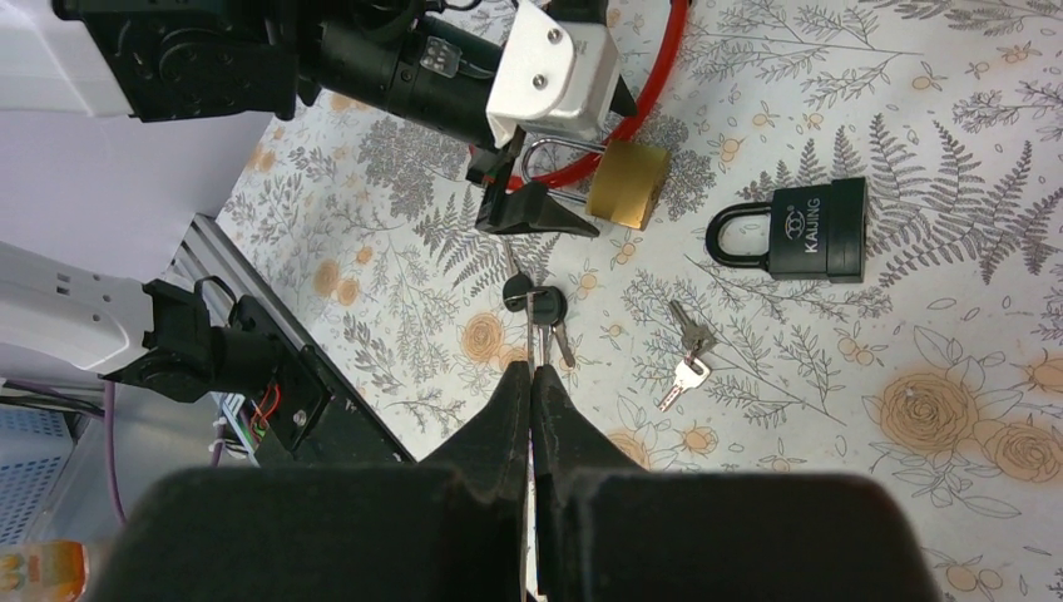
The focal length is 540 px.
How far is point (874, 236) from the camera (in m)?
0.306
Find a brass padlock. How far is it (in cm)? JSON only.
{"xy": [632, 168], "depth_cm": 36.8}
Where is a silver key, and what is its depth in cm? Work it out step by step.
Location: (692, 370)
Opposite edges: (658, 406), (701, 362)
Apparent size = √((701 - 658)² + (406 - 362)²) = 62 px
Physical size ≈ 3.9 cm
Distance = focal length × physical size / apparent size = 540 × 3.9 / 62 = 34.0 cm
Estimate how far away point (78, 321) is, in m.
0.380
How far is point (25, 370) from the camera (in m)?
0.676
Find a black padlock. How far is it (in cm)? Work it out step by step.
Location: (817, 213)
Opposite edges: (707, 230), (864, 230)
Apparent size = 864 - 707 = 157 px
Physical size ≈ 8.8 cm
Distance = focal length × physical size / apparent size = 540 × 8.8 / 157 = 30.3 cm
